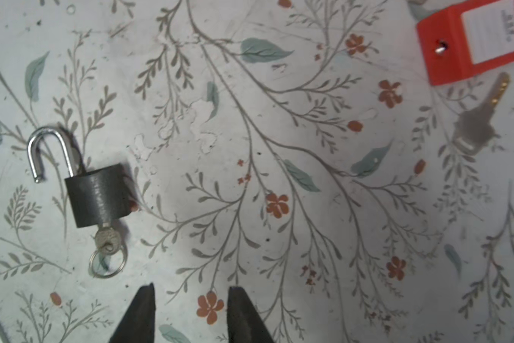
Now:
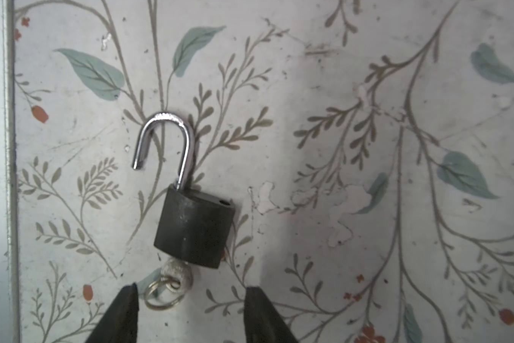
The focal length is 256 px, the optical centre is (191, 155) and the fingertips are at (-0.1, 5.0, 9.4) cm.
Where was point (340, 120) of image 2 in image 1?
[159, 65]
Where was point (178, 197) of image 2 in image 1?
[75, 180]
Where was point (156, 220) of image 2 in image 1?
[70, 208]
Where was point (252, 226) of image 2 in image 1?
[145, 172]
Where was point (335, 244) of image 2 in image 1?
[208, 149]
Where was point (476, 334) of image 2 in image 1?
[344, 151]
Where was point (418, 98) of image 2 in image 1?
[200, 21]
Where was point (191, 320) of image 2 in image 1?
[143, 270]
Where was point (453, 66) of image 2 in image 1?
out of view
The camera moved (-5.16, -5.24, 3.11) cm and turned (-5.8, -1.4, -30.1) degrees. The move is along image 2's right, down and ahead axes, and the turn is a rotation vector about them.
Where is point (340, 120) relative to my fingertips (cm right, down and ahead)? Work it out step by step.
In image 1: (159, 65)
Lens distortion: small
Corrected for the turn = (159, 65) rotated by (5.8, 1.4, 30.1) degrees = (222, 33)
Shift in x = 222 − 340 = -118 px
Pixels from centre = 222 − 191 = 31 px
Depth = (focal length × move right − pixels from centre × move ahead) / shift = (256 × (-5.16) − 31 × 3.11) / (-118) = (-1320.96 − 96.41) / (-118) = -1417.37 / (-118) = 12.0 cm
Right of the camera = (x − centre x) × depth / focal length = (340 − 191) × 12.0 / 256 = 7.0 cm
Down from the camera = (y − centre y) × depth / focal length = (120 − 155) × 12.0 / 256 = -1.6 cm
Offset = (right, down, depth) − fingertips = (7.0, -1.6, 12.0) − (-0.1, 5.0, 9.4) = (7.1, -6.6, 2.6) cm
Would closing now pinch that exact spot? no
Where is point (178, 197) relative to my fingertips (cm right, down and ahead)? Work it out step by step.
In image 1: (75, 180)
Lens distortion: small
Corrected for the turn = (75, 180) rotated by (5.8, 1.4, 30.1) degrees = (91, 95)
Shift in y = 95 − 197 = -102 px
Pixels from centre = 95 − 155 = -60 px
Depth = (focal length × move down − pixels from centre × move ahead) / shift = (256 × (-5.24) − (-60) × 3.11) / (-102) = (-1341.44 − (-186.6)) / (-102) = -1154.84 / (-102) = 11.3 cm
Right of the camera ≈ -0.6 cm
Down from the camera ≈ 1.7 cm
Offset = (right, down, depth) − fingertips = (-0.6, 1.7, 11.3) − (-0.1, 5.0, 9.4) = (-0.5, -3.3, 1.9) cm
Would closing now pinch that exact spot? no
